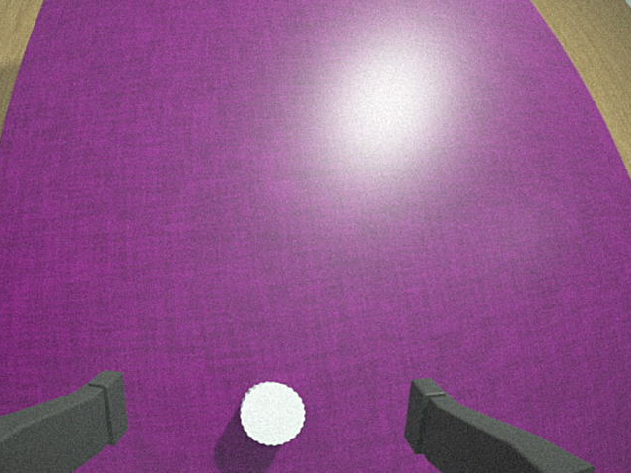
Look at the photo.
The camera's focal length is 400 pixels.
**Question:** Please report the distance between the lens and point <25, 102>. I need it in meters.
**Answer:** Close to 0.297m.

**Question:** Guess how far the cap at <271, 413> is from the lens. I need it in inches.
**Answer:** It's 9.0in away.

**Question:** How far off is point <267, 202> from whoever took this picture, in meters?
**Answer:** Estimated at 0.310m.

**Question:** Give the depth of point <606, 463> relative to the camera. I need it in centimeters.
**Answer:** It's roughly 28.8cm from the lens.

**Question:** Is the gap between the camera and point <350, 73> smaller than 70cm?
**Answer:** Yes

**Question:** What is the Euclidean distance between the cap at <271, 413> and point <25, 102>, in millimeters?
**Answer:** It's about 355mm.

